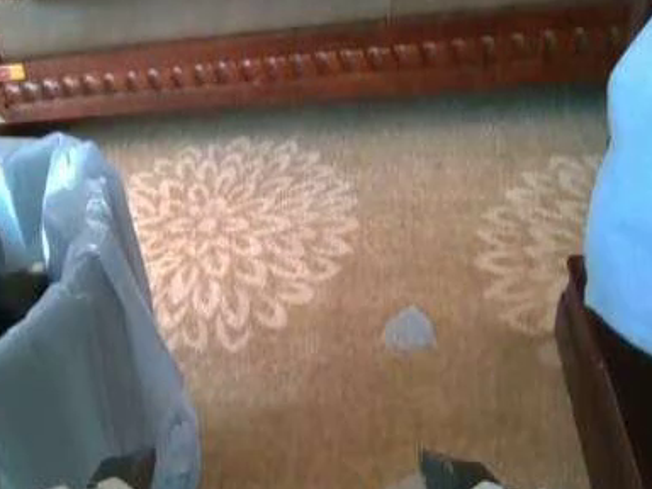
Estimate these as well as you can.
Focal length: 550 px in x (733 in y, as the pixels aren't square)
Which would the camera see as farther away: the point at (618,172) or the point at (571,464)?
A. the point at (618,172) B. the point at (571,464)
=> B
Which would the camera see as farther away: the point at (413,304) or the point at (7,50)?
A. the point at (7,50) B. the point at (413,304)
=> A
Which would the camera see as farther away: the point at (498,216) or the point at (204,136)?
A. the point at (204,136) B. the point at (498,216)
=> A
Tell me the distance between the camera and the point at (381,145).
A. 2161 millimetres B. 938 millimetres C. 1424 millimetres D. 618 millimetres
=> B
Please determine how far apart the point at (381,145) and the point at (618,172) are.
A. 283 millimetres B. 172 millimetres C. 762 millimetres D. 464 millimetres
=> C
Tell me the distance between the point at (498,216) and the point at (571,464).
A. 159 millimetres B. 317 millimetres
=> B
